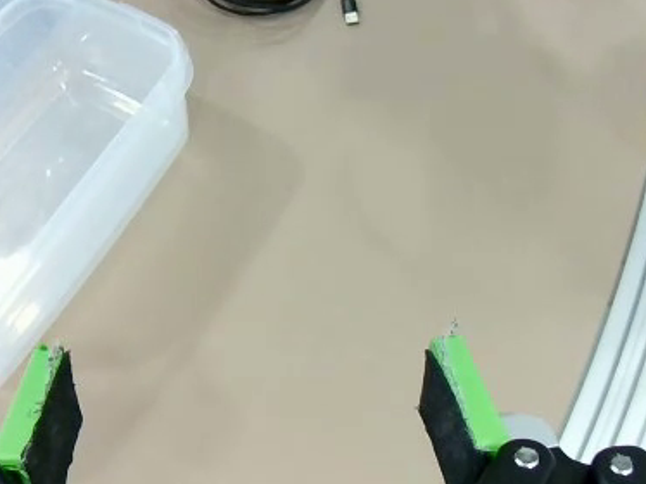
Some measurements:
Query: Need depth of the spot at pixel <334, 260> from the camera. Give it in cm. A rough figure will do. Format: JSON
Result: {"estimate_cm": 50}
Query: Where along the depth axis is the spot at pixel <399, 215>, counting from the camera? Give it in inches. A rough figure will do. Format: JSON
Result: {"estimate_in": 20}
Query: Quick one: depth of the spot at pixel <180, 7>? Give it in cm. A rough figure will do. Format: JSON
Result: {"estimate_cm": 60}
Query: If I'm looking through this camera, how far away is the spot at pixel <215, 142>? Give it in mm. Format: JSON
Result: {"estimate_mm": 538}
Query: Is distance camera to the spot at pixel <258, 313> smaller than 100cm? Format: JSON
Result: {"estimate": true}
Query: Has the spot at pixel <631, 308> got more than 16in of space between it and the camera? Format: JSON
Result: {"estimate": true}
